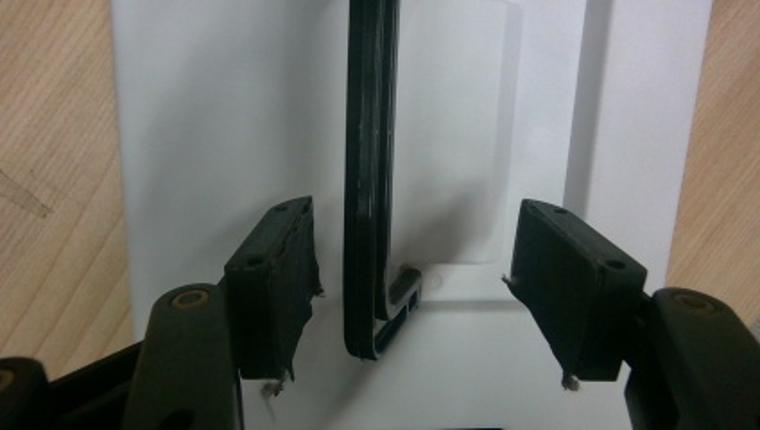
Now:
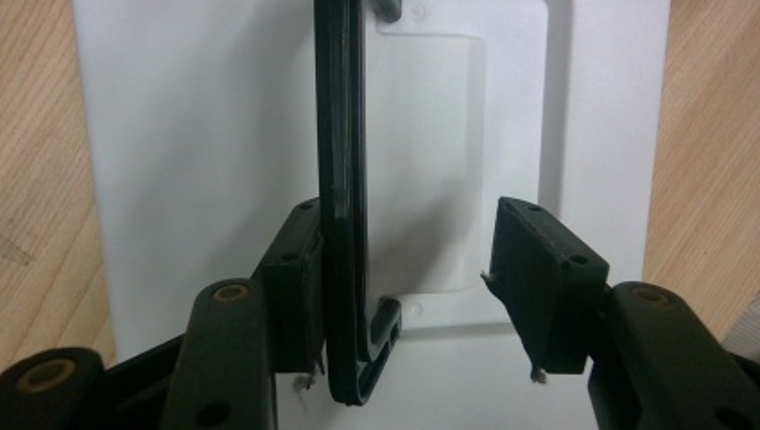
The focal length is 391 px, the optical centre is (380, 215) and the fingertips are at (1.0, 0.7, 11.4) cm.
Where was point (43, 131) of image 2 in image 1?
[68, 82]
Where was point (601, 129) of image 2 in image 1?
[634, 115]
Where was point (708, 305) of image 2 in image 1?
[731, 299]
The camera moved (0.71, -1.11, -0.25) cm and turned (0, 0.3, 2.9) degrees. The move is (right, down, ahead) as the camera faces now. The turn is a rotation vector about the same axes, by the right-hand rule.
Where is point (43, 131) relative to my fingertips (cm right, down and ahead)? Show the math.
Match in image 1: (68, 82)
Lens distortion: small
Corrected for the turn = (68, 82) rotated by (0, -0.3, -2.9) degrees = (58, 98)
Disparity in y = 98 − 131 = -33 px
Pixels from centre = 98 − 215 = -117 px
Depth = (focal length × move down − pixels from centre × move ahead) ÷ disparity = (391 × (-1.11) − (-117) × (-0.25)) ÷ (-33) = (-434.01 − 29.25) ÷ (-33) = -463.26 ÷ (-33) = 14.0 cm
Right of the camera = (x − centre x) × depth ÷ focal length = (43 − 380) × 14.0 ÷ 391 = -12.1 cm
Down from the camera = (y − centre y) × depth ÷ focal length = (131 − 215) × 14.0 ÷ 391 = -3.0 cm
From the fingertips = (right, down, depth) − fingertips = (-12.1, -3.0, 14.0) − (1.0, 0.7, 11.4) = (-13.1, -3.7, 2.6) cm
Between the fingers? no
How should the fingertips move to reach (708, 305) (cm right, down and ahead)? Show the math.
Match in image 1: (731, 299)
Lens distortion: small
Corrected for the turn = (731, 299) rotated by (0, -0.3, -2.9) degrees = (731, 281)
Disparity in y = 281 − 305 = -24 px
Pixels from centre = 281 − 215 = 66 px
Depth = (focal length × move down − pixels from centre × move ahead) ÷ disparity = (391 × (-1.11) − 66 × (-0.25)) ÷ (-24) = (-434.01 − (-16.5)) ÷ (-24) = -417.51 ÷ (-24) = 17.4 cm
Right of the camera ≈ 14.8 cm
Down from the camera ≈ 4.1 cm
From the fingertips = (right, down, depth) − fingertips = (14.8, 4.1, 17.4) − (1.0, 0.7, 11.4) = (13.8, 3.4, 6.0) cm
Between the fingers? no
